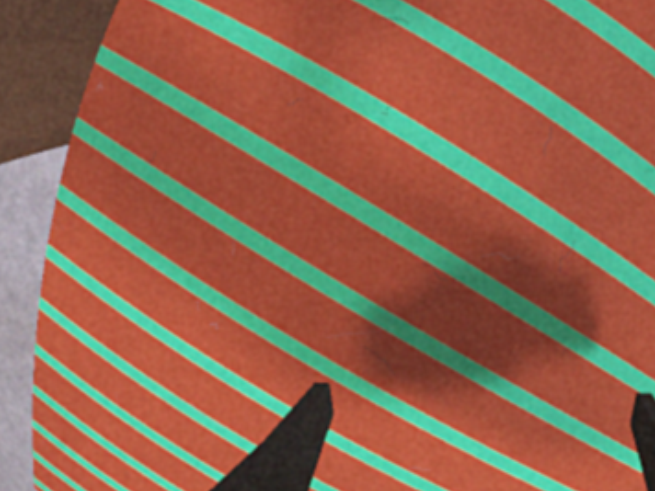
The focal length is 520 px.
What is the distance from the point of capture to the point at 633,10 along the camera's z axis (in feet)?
0.34

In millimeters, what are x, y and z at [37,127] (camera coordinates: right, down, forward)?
(-345, -140, 547)

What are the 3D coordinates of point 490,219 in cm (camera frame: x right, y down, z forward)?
(4.3, -0.7, 13.3)

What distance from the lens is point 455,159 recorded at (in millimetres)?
131

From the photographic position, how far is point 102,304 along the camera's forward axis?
184mm

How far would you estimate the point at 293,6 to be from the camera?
13.2 centimetres

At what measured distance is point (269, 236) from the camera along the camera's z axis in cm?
15.4

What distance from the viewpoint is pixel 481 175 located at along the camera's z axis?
13.0 centimetres

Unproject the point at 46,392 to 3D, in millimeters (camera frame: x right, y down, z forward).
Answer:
(-133, 61, 214)

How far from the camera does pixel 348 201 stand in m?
0.14

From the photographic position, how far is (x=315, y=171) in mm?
144

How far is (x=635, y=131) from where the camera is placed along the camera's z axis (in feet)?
0.37
